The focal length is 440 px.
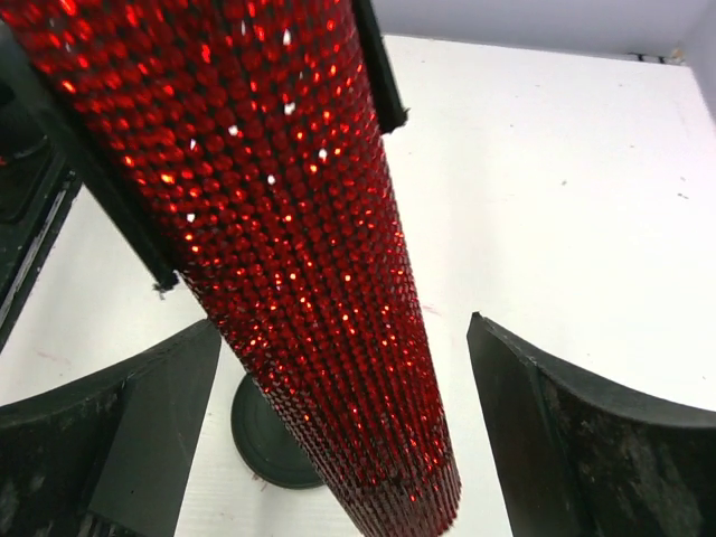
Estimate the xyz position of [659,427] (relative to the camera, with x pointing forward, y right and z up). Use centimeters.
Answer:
(5.7, 3.9, -2.0)

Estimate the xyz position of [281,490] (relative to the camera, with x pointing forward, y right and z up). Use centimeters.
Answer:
(32.4, -5.9, -16.3)

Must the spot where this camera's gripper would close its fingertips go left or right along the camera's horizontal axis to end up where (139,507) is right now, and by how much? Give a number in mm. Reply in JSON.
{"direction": "left", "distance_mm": 43}

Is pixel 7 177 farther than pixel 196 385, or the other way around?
pixel 7 177

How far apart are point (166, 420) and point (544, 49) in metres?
0.693

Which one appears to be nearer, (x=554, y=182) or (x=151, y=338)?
(x=151, y=338)

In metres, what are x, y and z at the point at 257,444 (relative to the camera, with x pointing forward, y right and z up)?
(0.329, -0.078, -0.131)

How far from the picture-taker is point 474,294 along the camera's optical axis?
406mm

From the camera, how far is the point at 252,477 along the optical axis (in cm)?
32.7

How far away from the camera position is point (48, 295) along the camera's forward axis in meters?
0.385

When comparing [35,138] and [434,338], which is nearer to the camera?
[434,338]

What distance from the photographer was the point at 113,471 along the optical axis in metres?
0.085

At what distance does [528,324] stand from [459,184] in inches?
6.46

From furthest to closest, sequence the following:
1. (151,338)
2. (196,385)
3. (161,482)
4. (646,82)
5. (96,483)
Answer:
(646,82) → (151,338) → (196,385) → (161,482) → (96,483)

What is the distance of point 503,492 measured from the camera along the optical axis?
0.118 m

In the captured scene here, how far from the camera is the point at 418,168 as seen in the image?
1.549 feet

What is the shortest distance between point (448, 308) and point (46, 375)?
0.342 metres

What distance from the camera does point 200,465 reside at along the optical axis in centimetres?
32.9

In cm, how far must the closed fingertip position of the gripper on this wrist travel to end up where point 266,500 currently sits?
23.6

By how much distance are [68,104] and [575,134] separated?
55.2 cm

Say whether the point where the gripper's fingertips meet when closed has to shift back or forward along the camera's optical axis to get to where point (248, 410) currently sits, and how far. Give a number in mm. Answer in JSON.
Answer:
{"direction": "forward", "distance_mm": 190}

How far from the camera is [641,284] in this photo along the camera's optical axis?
420 mm

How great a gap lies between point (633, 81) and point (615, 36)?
0.097 meters

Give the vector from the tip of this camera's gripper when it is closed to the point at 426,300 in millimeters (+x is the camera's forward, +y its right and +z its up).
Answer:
(252, 66, -7)

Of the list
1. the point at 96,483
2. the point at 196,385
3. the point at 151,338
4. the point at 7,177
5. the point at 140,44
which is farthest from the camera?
the point at 7,177

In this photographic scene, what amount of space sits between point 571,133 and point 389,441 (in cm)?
51.4

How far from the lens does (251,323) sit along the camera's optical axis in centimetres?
7.7
